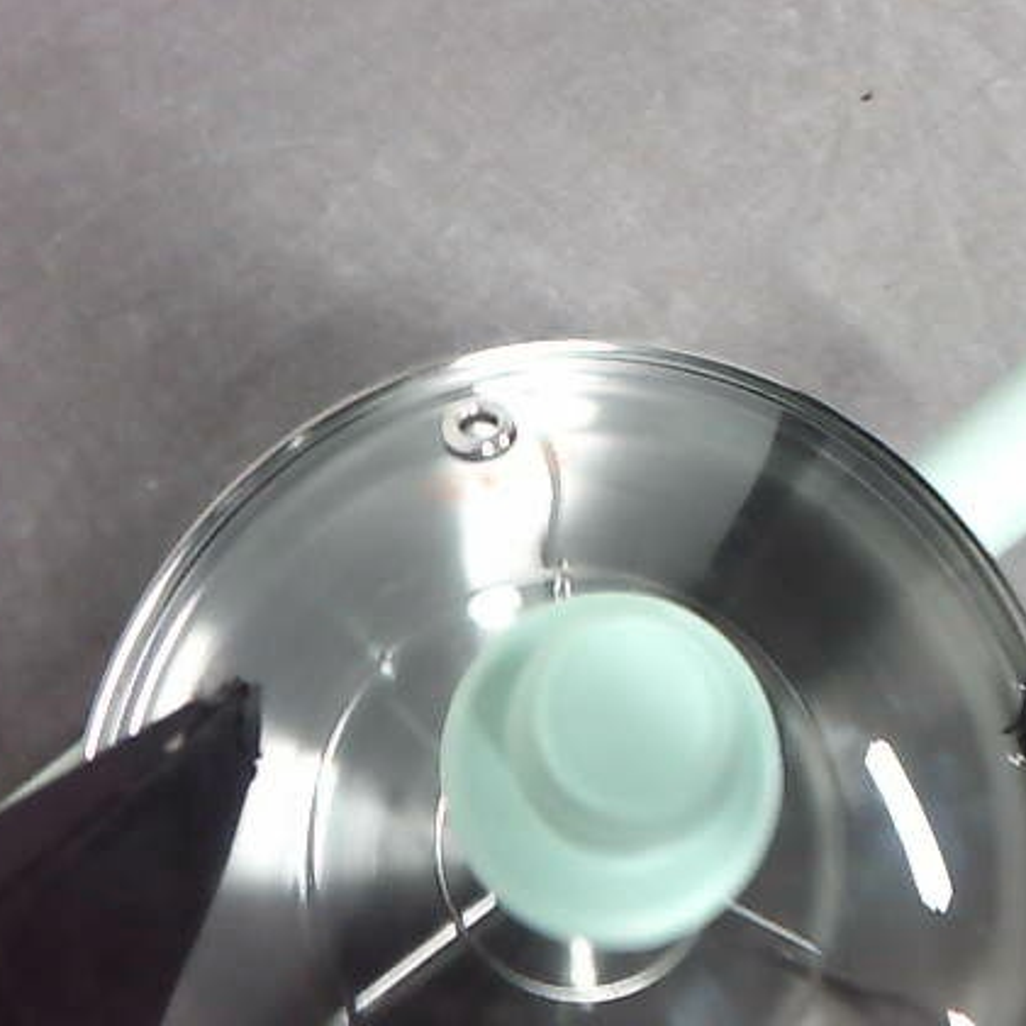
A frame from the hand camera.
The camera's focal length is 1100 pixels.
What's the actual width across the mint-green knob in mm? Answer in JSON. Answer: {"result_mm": 50}
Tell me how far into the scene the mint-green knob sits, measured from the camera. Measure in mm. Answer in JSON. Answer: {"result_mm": 139}
